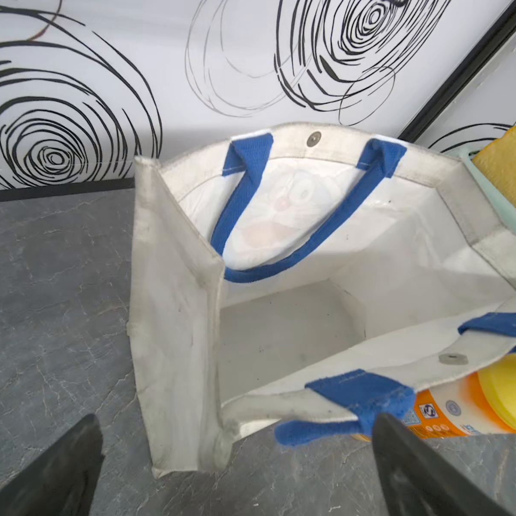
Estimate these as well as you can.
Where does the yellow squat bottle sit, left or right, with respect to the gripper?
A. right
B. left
A.
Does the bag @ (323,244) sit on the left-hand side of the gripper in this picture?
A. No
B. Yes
A.
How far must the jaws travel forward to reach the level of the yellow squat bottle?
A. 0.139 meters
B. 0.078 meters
B.
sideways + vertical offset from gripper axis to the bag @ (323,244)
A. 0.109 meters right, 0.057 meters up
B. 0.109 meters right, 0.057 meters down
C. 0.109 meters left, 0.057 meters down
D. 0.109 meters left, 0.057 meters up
B.
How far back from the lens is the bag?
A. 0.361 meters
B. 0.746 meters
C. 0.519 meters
A.
